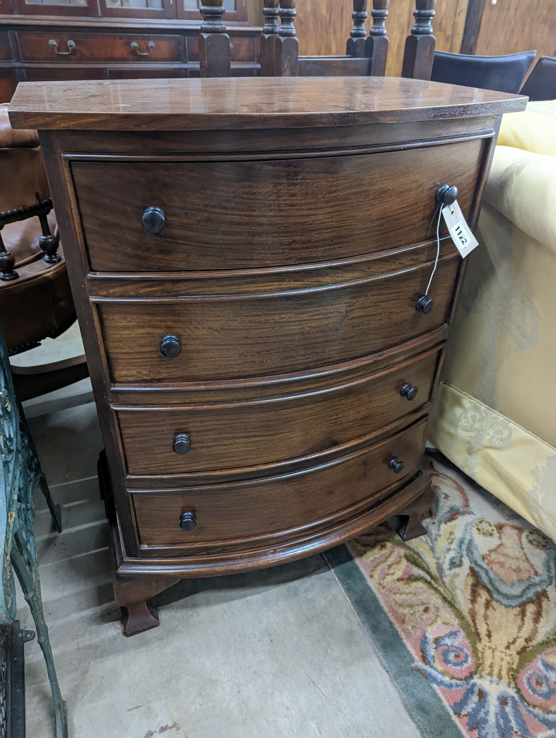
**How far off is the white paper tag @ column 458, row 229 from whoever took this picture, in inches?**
36.8 in.

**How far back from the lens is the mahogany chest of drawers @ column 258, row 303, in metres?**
0.843 m.

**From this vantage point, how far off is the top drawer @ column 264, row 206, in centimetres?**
77.9 cm.

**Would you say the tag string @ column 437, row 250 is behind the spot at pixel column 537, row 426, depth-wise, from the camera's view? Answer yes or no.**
No.

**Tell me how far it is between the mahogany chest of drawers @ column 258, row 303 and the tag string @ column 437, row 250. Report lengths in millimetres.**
278 mm.

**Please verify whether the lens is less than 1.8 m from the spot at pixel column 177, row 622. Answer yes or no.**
Yes.

